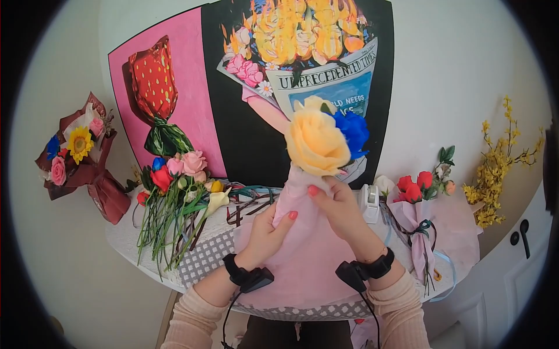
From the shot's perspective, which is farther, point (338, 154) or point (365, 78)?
point (365, 78)

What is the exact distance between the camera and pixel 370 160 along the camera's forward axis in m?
0.472

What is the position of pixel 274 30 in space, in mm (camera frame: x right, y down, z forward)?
(-21, -312, 308)

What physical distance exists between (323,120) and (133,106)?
2.187 ft

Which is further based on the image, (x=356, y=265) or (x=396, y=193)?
(x=396, y=193)

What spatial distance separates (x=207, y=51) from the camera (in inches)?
13.67

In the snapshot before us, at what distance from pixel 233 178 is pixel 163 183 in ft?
0.752

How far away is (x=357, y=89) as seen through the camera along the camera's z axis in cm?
36.7

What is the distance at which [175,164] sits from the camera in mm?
474

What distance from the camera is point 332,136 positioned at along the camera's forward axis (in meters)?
0.158

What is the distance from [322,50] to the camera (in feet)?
1.075

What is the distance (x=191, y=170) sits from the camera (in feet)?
1.592

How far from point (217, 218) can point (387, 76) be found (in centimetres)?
58.5

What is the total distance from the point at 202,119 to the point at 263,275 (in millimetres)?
442

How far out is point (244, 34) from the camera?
31.7cm

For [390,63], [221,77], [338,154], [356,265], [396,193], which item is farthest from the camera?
[396,193]

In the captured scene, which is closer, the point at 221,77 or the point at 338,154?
the point at 338,154

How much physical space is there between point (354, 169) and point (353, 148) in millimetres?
332

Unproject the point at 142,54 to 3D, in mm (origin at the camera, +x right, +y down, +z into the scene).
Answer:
(-438, -359, 333)

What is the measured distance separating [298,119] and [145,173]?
0.594m

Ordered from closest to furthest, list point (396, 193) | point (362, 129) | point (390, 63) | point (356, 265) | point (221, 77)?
point (362, 129) < point (356, 265) < point (390, 63) < point (221, 77) < point (396, 193)

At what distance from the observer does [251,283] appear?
0.945 feet

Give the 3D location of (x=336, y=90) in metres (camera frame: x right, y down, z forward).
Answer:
(0.121, -0.186, 0.377)
